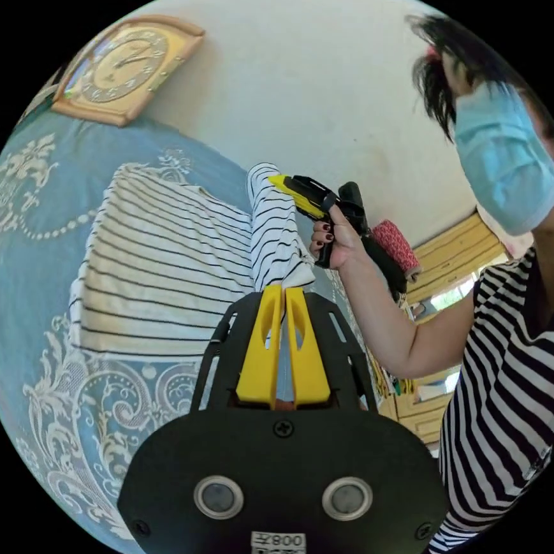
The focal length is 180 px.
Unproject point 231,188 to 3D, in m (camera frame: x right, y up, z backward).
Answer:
(-0.146, 0.283, -0.525)

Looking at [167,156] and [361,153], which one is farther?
[361,153]

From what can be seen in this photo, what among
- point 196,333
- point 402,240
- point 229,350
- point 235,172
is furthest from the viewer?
point 402,240

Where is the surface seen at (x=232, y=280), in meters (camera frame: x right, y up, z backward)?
(-0.088, -0.006, -0.346)

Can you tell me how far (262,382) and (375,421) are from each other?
45 mm

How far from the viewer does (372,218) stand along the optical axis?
108.2 cm

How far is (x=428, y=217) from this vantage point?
1131 millimetres

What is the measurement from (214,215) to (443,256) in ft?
6.436

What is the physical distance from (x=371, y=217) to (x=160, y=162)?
1.180 meters

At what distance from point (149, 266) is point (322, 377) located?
0.281 m

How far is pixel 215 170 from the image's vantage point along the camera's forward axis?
1.685ft

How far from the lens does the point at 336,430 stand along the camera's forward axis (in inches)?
1.60

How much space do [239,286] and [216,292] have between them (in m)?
0.055

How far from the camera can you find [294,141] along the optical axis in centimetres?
60.7

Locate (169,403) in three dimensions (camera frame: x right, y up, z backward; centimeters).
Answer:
(-14.4, -16.2, -17.2)

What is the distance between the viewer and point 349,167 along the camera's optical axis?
73.9cm

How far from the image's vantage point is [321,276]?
726 mm

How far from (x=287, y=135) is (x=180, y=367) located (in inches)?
31.12

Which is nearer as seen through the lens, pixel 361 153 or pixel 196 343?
pixel 196 343

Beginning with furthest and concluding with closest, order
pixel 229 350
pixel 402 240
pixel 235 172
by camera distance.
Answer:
pixel 402 240
pixel 235 172
pixel 229 350

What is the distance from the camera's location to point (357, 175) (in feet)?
2.572

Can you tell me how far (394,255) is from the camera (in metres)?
0.886

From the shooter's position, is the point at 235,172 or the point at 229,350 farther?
the point at 235,172
